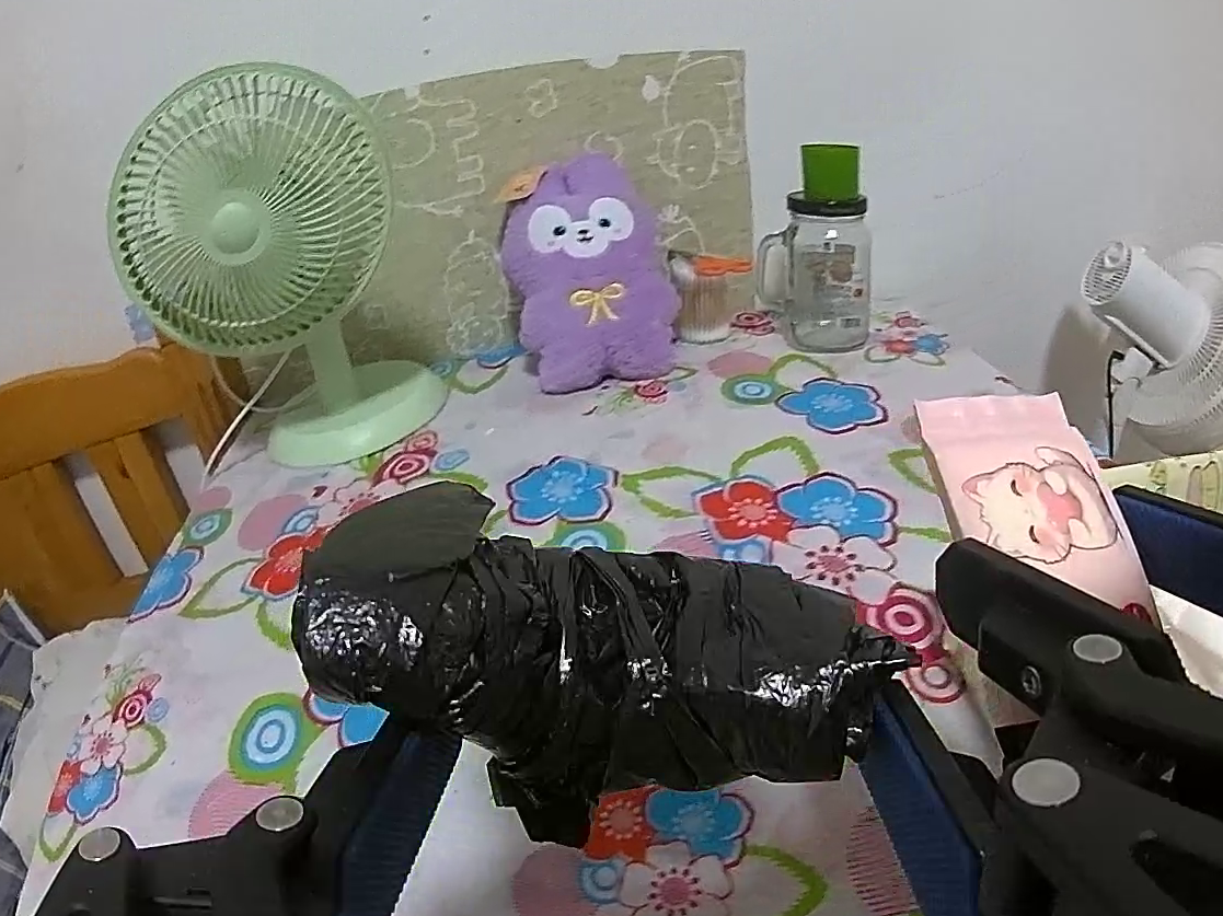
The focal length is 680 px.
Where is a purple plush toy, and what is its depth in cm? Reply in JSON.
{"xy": [583, 261], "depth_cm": 53.3}
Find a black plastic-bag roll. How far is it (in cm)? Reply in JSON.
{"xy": [601, 670], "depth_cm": 10.4}
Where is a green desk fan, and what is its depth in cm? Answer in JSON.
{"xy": [249, 216], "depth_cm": 34.7}
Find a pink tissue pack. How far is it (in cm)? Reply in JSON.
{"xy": [1015, 473], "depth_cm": 12.5}
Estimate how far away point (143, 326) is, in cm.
55.0
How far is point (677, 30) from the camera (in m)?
0.529
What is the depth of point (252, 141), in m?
0.329
